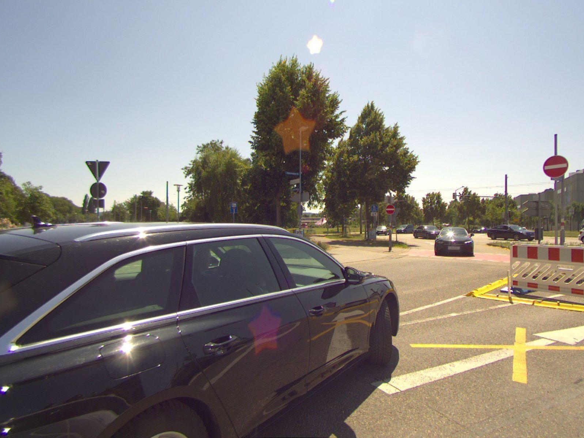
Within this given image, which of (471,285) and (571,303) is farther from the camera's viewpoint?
(471,285)

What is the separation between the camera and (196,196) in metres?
47.5

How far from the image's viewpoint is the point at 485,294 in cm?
755

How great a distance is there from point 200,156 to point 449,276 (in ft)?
130

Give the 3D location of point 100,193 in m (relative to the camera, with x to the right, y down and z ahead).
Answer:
(-7.18, -0.91, 13.53)

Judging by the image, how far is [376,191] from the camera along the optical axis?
97.6ft

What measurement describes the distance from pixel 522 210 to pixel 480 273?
16.9 meters

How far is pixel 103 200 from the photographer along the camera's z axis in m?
13.5

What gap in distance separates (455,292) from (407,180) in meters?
24.4

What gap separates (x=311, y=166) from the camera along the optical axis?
998 inches

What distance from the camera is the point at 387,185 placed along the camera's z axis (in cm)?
2933

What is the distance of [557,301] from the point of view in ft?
22.9

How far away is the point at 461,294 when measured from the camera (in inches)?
293

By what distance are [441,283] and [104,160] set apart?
12.2 m

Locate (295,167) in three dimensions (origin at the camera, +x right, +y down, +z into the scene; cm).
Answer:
(24, -323, 2335)

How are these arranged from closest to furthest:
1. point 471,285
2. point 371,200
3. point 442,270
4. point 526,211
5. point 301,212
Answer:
1. point 471,285
2. point 442,270
3. point 301,212
4. point 526,211
5. point 371,200

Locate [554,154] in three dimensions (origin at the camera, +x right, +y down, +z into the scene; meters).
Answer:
(7.45, -1.76, 10.15)

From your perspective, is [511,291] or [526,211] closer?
[511,291]

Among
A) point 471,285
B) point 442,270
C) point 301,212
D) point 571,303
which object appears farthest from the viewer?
point 301,212

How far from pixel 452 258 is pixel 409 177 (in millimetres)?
16562

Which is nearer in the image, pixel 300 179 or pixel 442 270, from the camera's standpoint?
pixel 442 270

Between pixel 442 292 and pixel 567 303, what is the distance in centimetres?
220

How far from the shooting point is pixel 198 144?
173ft
